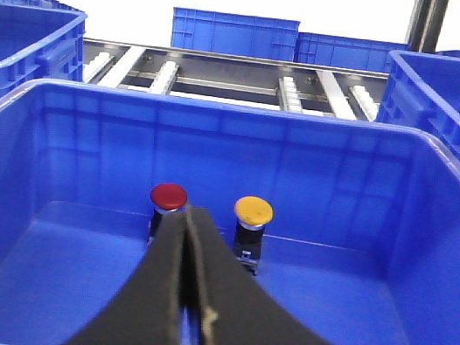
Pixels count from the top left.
I need the width of the yellow cap at <254, 211>. Use mm.
Looks like 37mm.
depth from camera for the yellow cap at <254, 211>
Use mm.
Close to 420mm.
